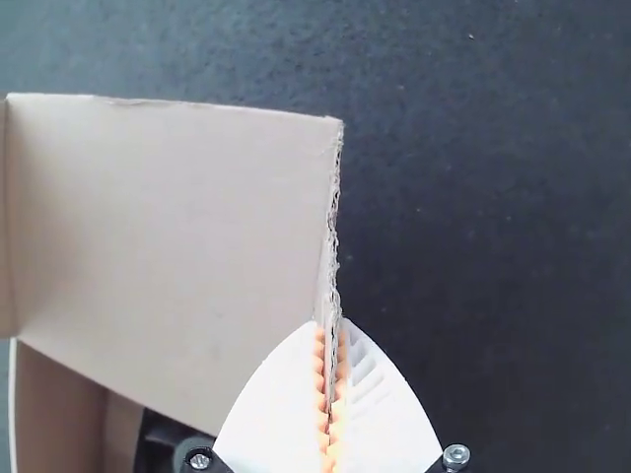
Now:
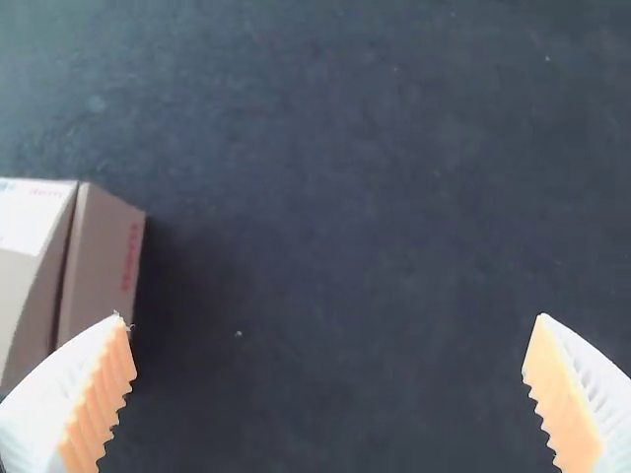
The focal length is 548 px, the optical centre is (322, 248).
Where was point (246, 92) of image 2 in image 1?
[513, 253]
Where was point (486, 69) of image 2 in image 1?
out of view
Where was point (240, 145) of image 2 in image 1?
[500, 332]
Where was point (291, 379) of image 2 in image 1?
out of view
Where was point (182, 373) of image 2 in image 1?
out of view
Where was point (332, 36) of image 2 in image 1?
[620, 179]
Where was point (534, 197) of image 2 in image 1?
out of view
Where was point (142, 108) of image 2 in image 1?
[361, 252]
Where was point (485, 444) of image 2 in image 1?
out of view
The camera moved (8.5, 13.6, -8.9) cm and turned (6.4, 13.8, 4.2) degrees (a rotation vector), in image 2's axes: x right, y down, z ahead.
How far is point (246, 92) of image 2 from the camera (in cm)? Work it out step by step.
Match in image 1: (513, 253)
Lens distortion: too large to triangulate
Depth by eye ≈ 36.2 cm
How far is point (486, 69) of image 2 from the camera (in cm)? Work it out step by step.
Match in image 1: out of view, so can't triangulate
Depth by eye ≈ 35.5 cm
